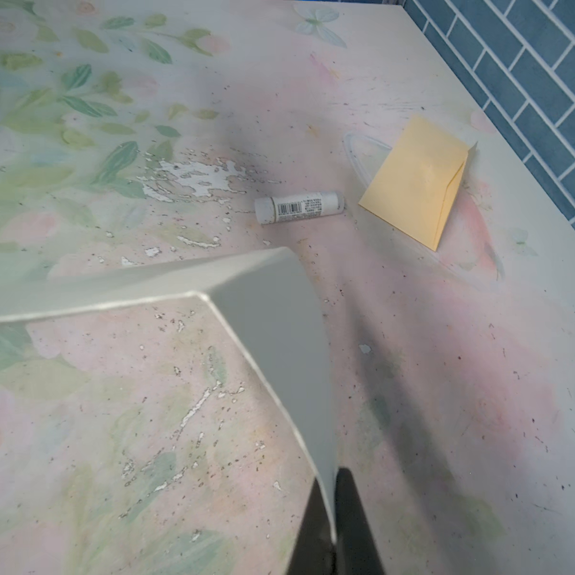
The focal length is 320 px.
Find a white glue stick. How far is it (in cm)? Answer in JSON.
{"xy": [299, 209], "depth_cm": 35.1}
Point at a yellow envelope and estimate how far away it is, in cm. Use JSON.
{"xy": [414, 187], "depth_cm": 44.1}
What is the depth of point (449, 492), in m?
0.289
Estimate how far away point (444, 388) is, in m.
0.330
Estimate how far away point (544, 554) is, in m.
0.288
